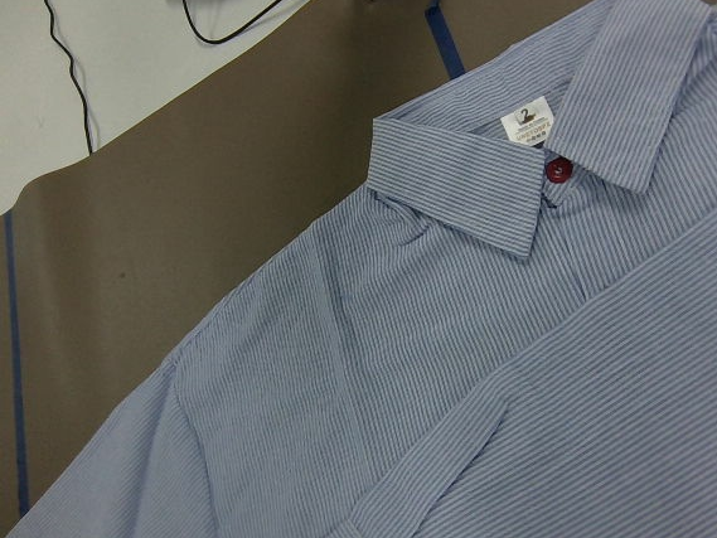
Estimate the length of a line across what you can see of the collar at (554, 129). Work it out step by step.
Physical size ≈ 15.7 cm
Endpoints: (416, 209), (693, 49)
Apparent size = √((693 - 416)² + (209 - 49)²) = 320 px
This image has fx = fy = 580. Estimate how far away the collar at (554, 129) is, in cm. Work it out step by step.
Distance = focal length · physical size / apparent size = 580 · 15.7 / 320 = 28.5 cm
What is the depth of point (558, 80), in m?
0.313
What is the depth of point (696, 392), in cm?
25.0
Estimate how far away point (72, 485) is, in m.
0.398
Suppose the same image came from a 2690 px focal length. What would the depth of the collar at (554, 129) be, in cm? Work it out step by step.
Distance = focal length · physical size / apparent size = 2690 · 15.7 / 320 = 132.0 cm
